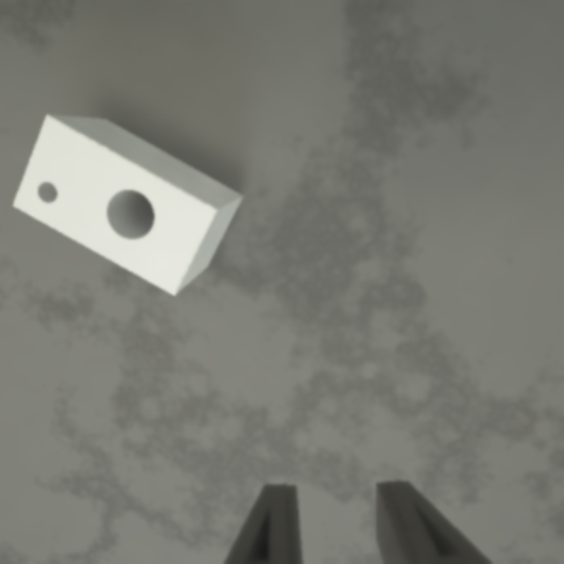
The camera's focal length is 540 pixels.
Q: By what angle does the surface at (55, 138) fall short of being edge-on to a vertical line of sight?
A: around 90 deg
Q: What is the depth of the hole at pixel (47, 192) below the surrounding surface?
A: around 1.0 centimeters
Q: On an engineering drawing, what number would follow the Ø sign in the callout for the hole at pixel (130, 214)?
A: around 1.9 centimeters
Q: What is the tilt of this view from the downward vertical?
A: around 17 deg
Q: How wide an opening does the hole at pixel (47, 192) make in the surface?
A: around 0.8 centimeters
